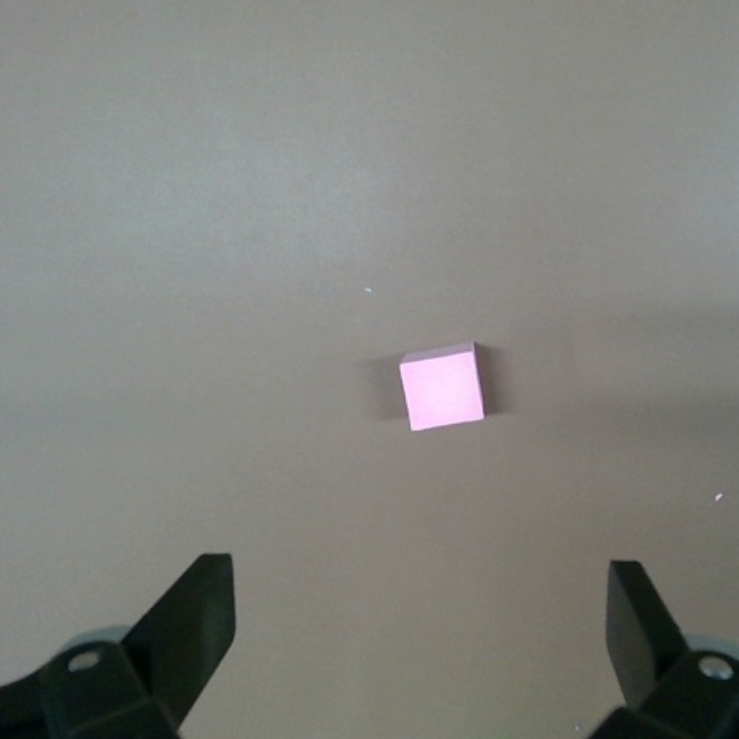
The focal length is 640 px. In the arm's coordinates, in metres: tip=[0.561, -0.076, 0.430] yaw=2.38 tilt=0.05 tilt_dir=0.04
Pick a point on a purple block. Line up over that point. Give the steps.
Purple block: pixel (440, 378)
Going straight down, the gripper lands at: (465, 369)
Offset right in the image: about -0.021 m
Offset up in the image: about -0.007 m
Image right, in the arm's axes = (cos(yaw), sin(yaw)) = (cos(2.38), sin(2.38)) = (-0.724, 0.690)
Image up, in the arm's axes = (-sin(yaw), cos(yaw)) = (-0.690, -0.724)
Move = offset right * image right + offset up * image up = -0.021 * (-0.724, 0.690) + (-0.007) * (-0.690, -0.724) = (0.020, -0.009) m
Goal = tip + move = (0.561, -0.076) + (0.020, -0.009) = (0.581, -0.085) m
Distance to move = sqrt(0.020^2 + (-0.009)^2) = 0.022 m
Lined up before the move (within 0.02 m)? 0.022 >= 0.02, so no
